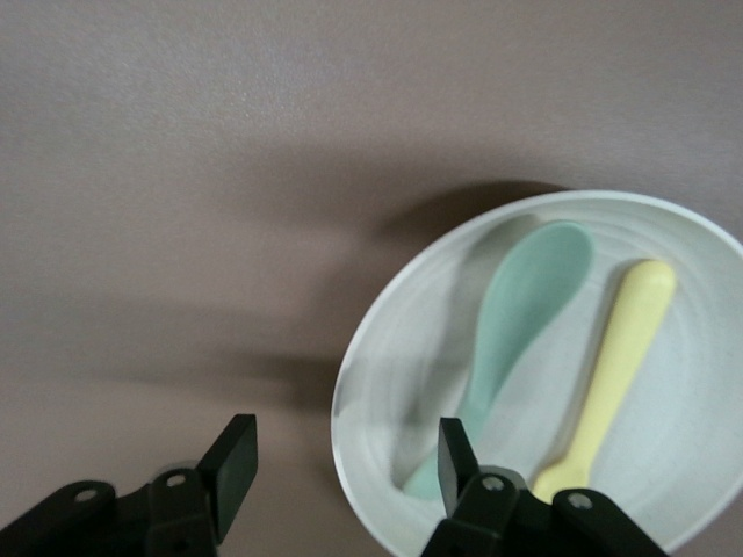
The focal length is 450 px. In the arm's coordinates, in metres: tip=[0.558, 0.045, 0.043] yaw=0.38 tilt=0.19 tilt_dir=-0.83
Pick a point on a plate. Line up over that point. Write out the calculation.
Plate: at (669, 461)
Going straight down, the gripper lands at: (346, 408)
Gap right in the picture ≈ 0.165 m
Gap up in the picture ≈ -0.049 m
Picture right, in the arm's axes = (cos(yaw), sin(yaw)) = (cos(0.38), sin(0.38)) = (0.929, 0.371)
Picture up, in the arm's axes = (-sin(yaw), cos(yaw)) = (-0.371, 0.929)
Move = gap right * picture right + gap up * picture up = 0.165 * (0.929, 0.371) + (-0.049) * (-0.371, 0.929) = (0.171, 0.016) m
New position = tip + move = (0.558, 0.045) + (0.171, 0.016) = (0.729, 0.061) m
Length of the move = sqrt(0.171^2 + 0.016^2) = 0.172 m
Lined up before the move (within 0.02 m)? 0.172 >= 0.02, so no
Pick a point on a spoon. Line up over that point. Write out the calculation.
Spoon: at (648, 283)
Going straight down, the gripper lands at: (346, 408)
Gap right in the picture ≈ 0.134 m
Gap up in the picture ≈ 0.050 m
Picture right, in the arm's axes = (cos(yaw), sin(yaw)) = (cos(0.38), sin(0.38)) = (0.929, 0.371)
Picture up, in the arm's axes = (-sin(yaw), cos(yaw)) = (-0.371, 0.929)
Move = gap right * picture right + gap up * picture up = 0.134 * (0.929, 0.371) + 0.050 * (-0.371, 0.929) = (0.106, 0.096) m
New position = tip + move = (0.558, 0.045) + (0.106, 0.096) = (0.664, 0.141) m
Length of the move = sqrt(0.106^2 + 0.096^2) = 0.143 m
Lined up before the move (within 0.02 m)? 0.143 >= 0.02, so no
